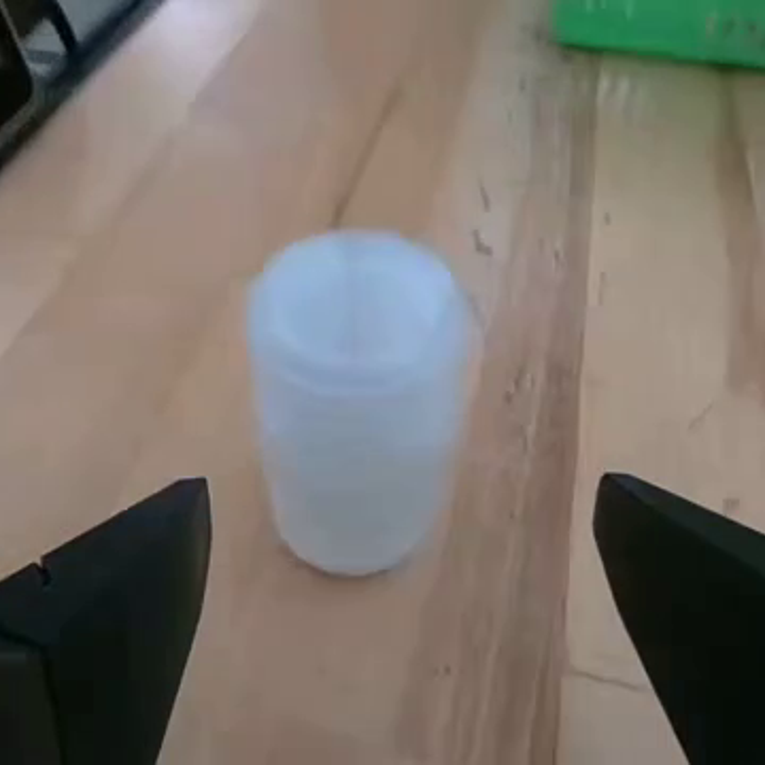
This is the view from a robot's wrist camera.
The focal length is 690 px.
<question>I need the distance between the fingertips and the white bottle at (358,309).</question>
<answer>Right now, the white bottle is 3.4 cm from the gripper tips.</answer>
